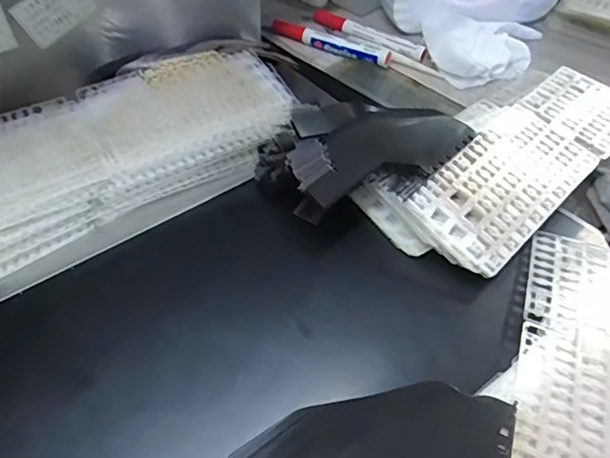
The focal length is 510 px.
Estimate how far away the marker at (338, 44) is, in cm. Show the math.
Edges: (271, 25), (390, 61)
True size parallel to the image plane ≈ 13.5 cm
Size in pixels = √((390 − 271)² + (61 − 25)²) = 124 px
Depth = focal length × true size ÷ size in pixels = 510 × 13.5 ÷ 124 = 55.5 cm
